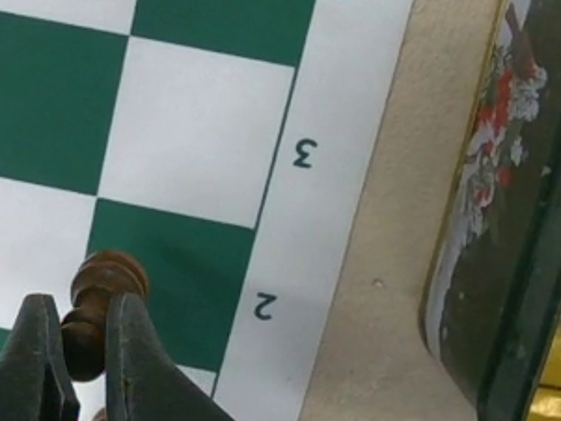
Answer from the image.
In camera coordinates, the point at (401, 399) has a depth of 205 millimetres.
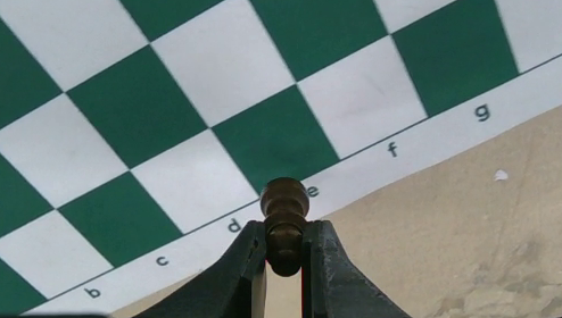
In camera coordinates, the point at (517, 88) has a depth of 176 millimetres.
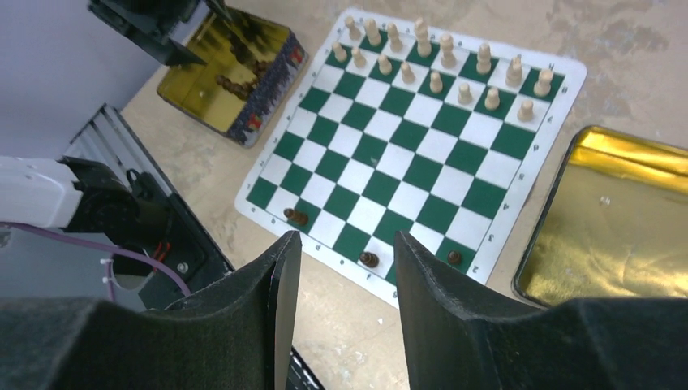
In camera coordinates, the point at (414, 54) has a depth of 459 millimetres.
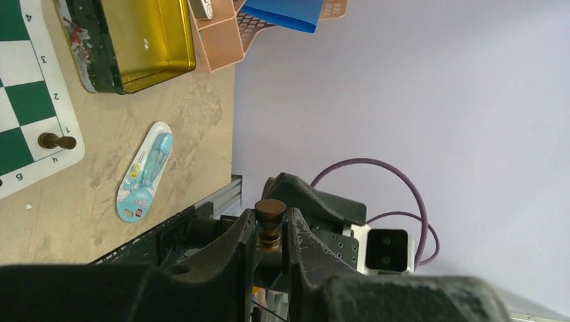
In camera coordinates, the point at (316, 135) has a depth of 788 millimetres.
